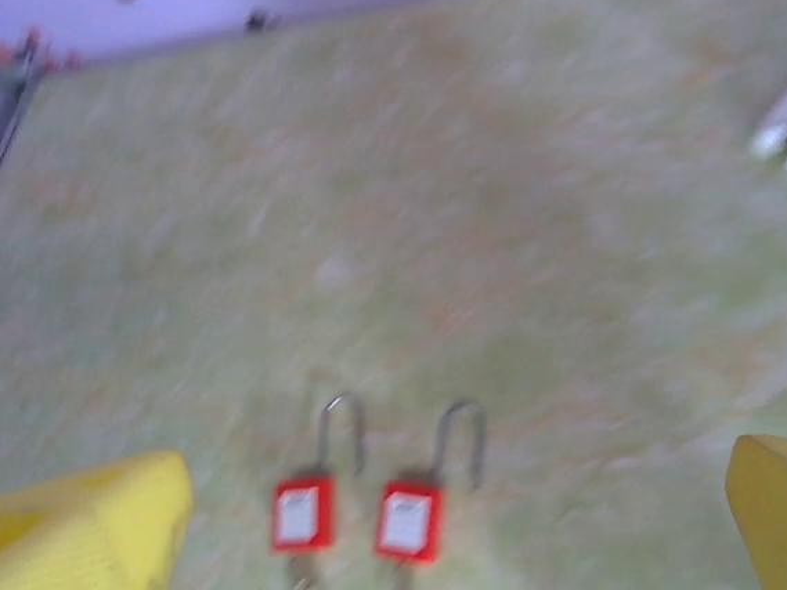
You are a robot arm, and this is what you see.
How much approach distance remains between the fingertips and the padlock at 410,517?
17.8 cm

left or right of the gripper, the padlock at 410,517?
left

